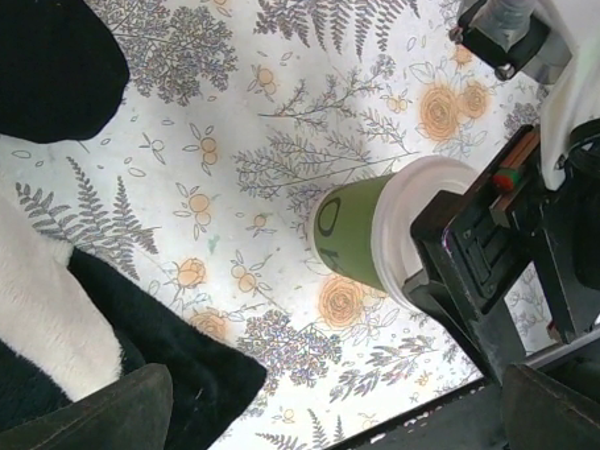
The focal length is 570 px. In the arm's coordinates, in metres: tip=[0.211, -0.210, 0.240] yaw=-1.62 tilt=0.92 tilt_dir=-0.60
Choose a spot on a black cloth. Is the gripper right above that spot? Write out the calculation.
Black cloth: pixel (4, 41)
Where the gripper would land: (130, 290)
Offset right in the image: about -0.060 m
Offset up in the image: about 0.113 m
Image right, in the arm's axes = (cos(yaw), sin(yaw)) = (cos(-1.62), sin(-1.62)) = (-0.049, -0.999)
Image up, in the arm's axes = (-sin(yaw), cos(yaw)) = (0.999, -0.049)
Move = offset right * image right + offset up * image up = -0.060 * (-0.049, -0.999) + 0.113 * (0.999, -0.049) = (0.116, 0.054) m
Goal = tip + move = (0.211, -0.210) + (0.116, 0.054) = (0.327, -0.156) m
Distance to move = sqrt(0.116^2 + 0.054^2) = 0.128 m
Lined up (within 0.02 m)? 0.128 >= 0.02, so no
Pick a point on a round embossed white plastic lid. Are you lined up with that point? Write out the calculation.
Round embossed white plastic lid: pixel (435, 173)
Where the gripper would land: (130, 290)
Offset right in the image: about 0.137 m
Offset up in the image: about 0.066 m
Image right, in the arm's axes = (cos(yaw), sin(yaw)) = (cos(-1.62), sin(-1.62)) = (-0.049, -0.999)
Image up, in the arm's axes = (-sin(yaw), cos(yaw)) = (0.999, -0.049)
Move = offset right * image right + offset up * image up = 0.137 * (-0.049, -0.999) + 0.066 * (0.999, -0.049) = (0.059, -0.140) m
Goal = tip + move = (0.211, -0.210) + (0.059, -0.140) = (0.270, -0.350) m
Distance to move = sqrt(0.059^2 + (-0.140)^2) = 0.152 m
Lined up (within 0.02 m)? 0.152 >= 0.02, so no
